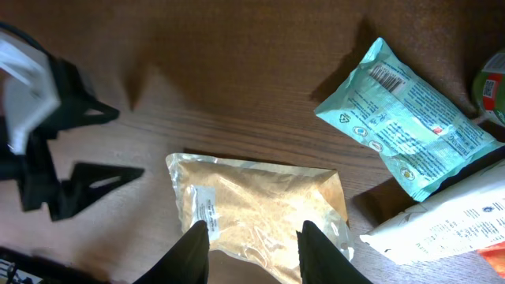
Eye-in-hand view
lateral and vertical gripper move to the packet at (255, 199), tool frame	right: 0.005 m and down: 0.112 m
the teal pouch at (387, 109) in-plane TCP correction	right: 0.108 m and up: 0.010 m
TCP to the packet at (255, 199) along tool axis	0.167 m
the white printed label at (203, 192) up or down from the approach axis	down
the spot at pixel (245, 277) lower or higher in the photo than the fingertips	lower
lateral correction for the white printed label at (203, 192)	left
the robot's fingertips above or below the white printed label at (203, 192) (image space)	below
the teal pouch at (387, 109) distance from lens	0.203 m
